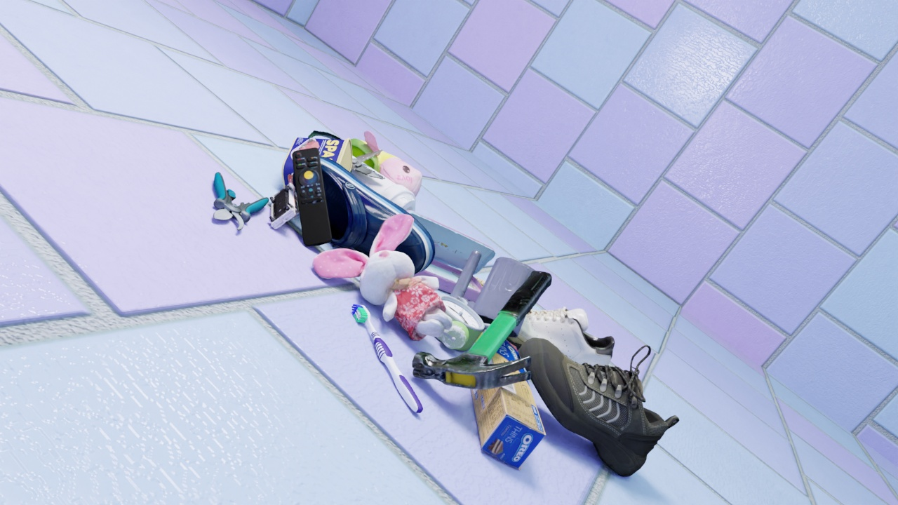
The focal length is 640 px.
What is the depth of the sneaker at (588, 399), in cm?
84.2
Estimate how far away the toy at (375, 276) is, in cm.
84.9
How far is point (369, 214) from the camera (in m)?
0.914
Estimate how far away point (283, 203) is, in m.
0.912
